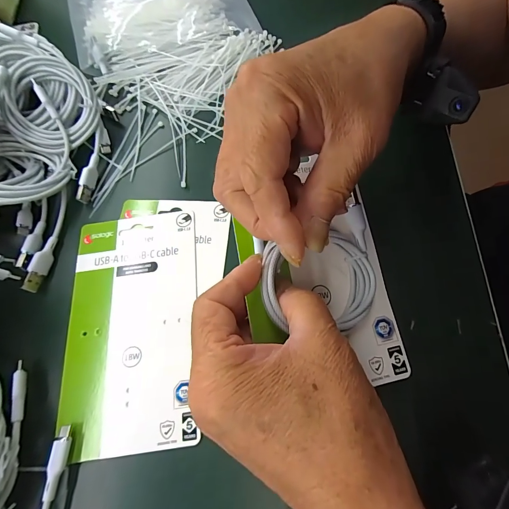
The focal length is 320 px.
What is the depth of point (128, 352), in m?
0.244
